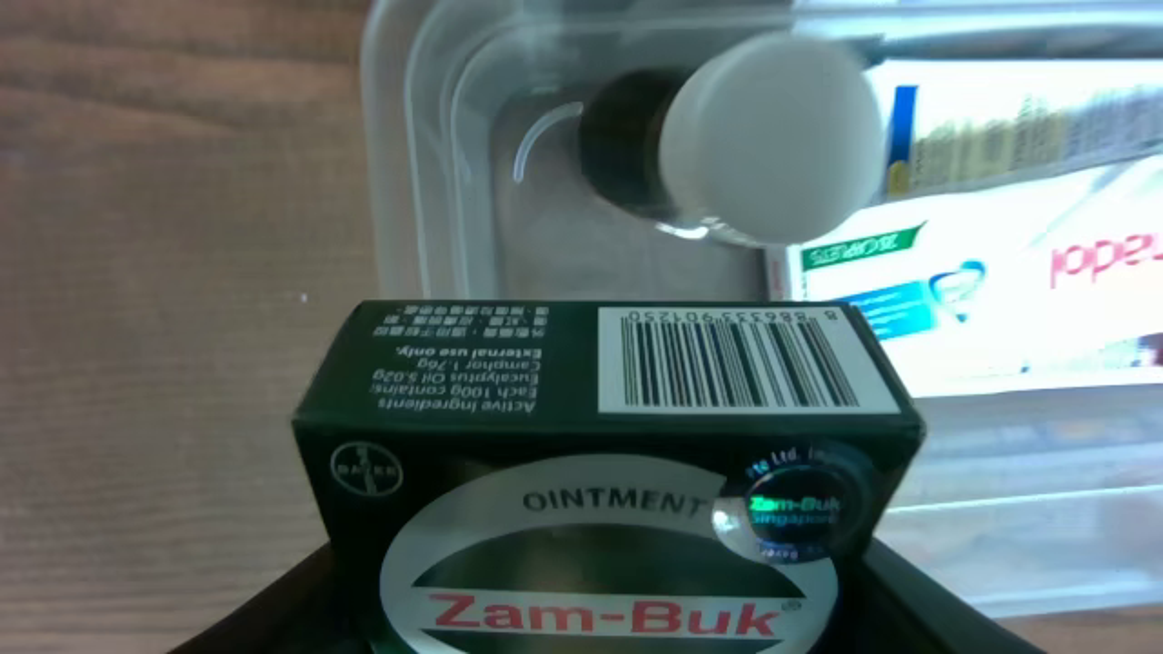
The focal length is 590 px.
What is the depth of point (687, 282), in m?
0.206
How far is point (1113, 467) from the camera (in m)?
0.240
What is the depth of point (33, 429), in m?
0.200
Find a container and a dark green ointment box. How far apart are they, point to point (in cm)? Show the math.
Container: pixel (1023, 493), depth ≈ 24.1 cm
Dark green ointment box: pixel (604, 469), depth ≈ 6.4 cm
Offset across the image ≈ 18.6 cm
Depth offset = 24.1 - 6.4 = 17.7 cm
Total distance = sqrt(offset across the image^2 + depth offset^2) = sqrt(18.6^2 + 17.7^2) = 25.7 cm
